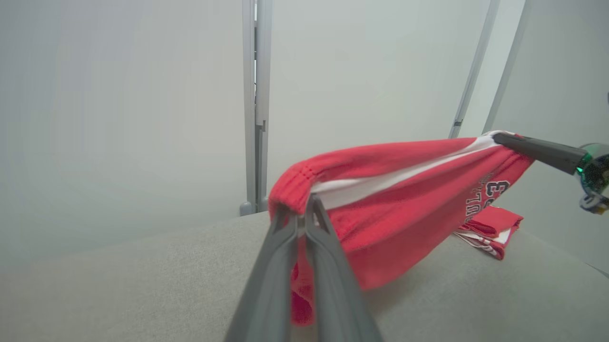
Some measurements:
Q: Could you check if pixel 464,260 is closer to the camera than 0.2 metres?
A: No.
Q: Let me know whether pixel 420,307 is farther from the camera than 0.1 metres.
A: Yes.
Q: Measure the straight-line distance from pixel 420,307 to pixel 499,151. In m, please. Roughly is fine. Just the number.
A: 0.21
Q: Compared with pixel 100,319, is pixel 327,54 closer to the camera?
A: No.
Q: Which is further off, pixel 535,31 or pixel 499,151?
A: pixel 535,31
